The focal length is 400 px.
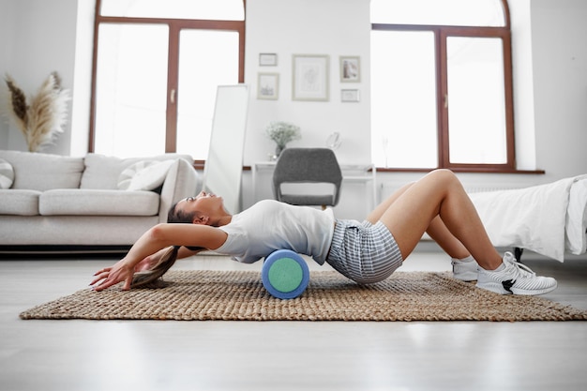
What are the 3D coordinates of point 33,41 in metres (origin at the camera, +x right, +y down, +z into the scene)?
(-2.60, -1.54, 4.00)

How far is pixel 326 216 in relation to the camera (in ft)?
4.76

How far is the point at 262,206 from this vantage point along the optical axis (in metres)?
1.39

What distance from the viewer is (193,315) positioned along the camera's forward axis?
108 cm

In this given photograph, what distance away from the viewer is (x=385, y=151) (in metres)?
4.28

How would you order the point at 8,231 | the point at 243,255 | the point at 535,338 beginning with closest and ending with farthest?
the point at 535,338, the point at 243,255, the point at 8,231

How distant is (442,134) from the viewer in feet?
14.4

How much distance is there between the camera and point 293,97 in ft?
13.6

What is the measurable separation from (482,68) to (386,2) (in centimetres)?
130

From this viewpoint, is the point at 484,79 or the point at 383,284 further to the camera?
the point at 484,79

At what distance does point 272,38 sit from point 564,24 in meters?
3.11

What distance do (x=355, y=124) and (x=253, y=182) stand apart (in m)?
1.29

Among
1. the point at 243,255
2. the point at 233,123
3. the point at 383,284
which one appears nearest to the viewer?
the point at 243,255

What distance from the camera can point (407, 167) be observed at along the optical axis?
14.3 ft

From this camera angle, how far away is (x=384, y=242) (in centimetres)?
133

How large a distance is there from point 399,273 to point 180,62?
11.3ft

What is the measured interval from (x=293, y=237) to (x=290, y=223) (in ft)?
0.17

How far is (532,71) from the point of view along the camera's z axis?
13.8 ft

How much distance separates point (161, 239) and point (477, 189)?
3.68m

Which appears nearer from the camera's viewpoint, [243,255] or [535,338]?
[535,338]

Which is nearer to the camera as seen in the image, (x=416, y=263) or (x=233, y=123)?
(x=416, y=263)

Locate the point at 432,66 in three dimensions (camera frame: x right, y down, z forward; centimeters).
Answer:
(156, -145, 448)

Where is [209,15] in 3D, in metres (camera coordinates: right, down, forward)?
(-0.91, -1.96, 4.36)
